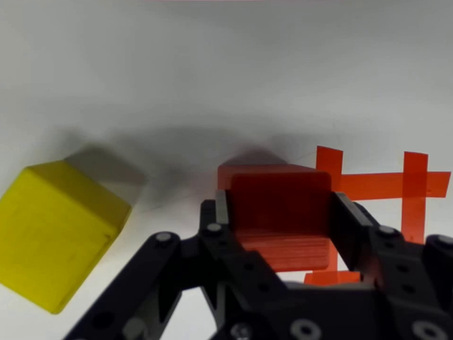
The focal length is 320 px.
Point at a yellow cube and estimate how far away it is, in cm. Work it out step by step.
Pixel: (45, 235)
Edge pixels: (7, 286), (88, 177)
Size in pixels = √((88 - 7)² + (286 - 177)²) = 136 px
Actual size ≈ 6.3 cm
Depth = focal length × actual size / size in pixels = 320 × 6.3 / 136 = 14.8 cm
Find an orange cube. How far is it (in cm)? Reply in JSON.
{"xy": [290, 255], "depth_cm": 15.9}
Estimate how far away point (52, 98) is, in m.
0.182
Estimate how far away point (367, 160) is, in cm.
21.5
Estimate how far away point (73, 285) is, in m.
0.144
